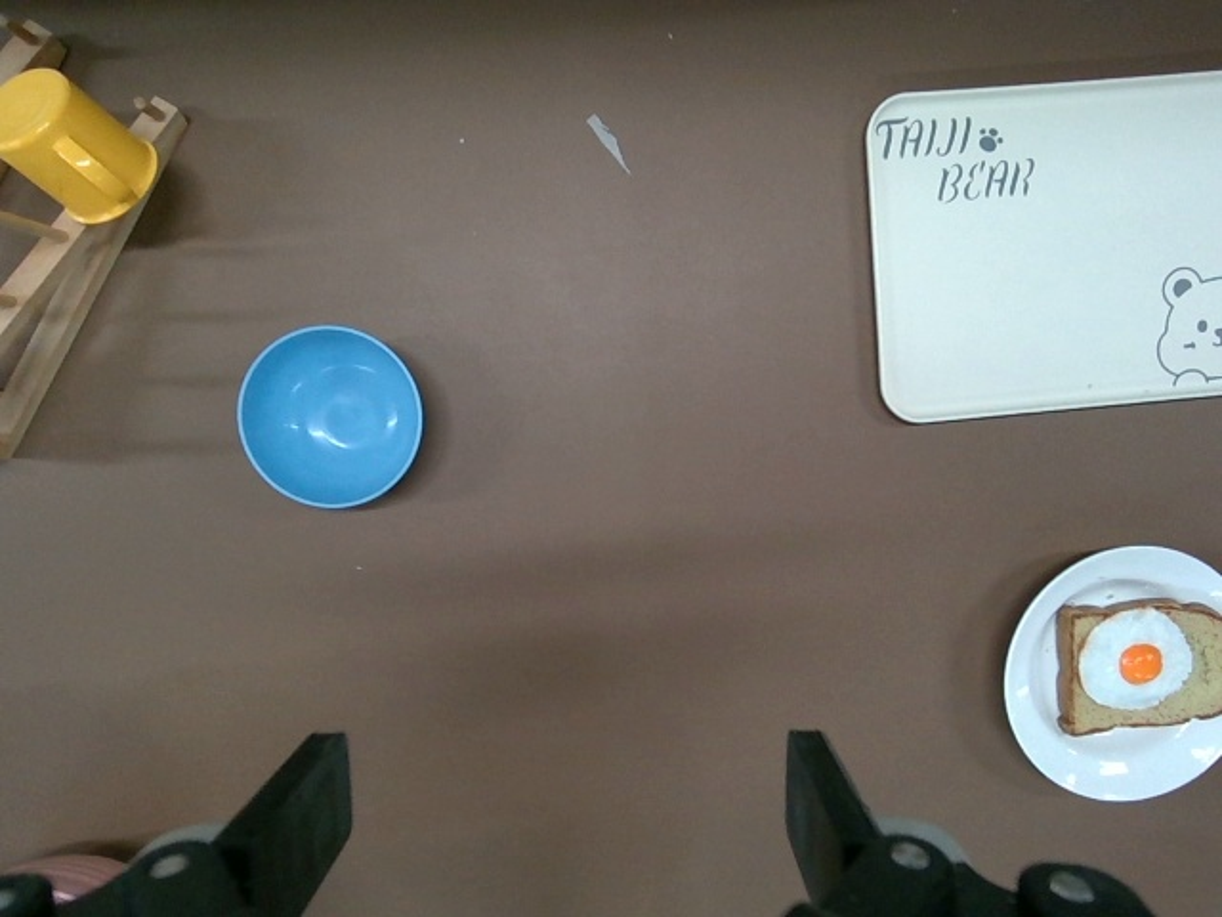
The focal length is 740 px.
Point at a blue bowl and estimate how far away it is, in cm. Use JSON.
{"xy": [329, 400], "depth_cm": 57.5}
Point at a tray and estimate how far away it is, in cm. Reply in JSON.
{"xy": [1045, 214], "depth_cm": 60.6}
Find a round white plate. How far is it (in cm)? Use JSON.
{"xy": [1117, 765], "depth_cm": 63.1}
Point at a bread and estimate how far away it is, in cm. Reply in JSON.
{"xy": [1165, 711], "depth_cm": 61.1}
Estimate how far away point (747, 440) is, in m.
0.611
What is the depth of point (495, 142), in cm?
58.0
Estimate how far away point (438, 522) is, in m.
0.603
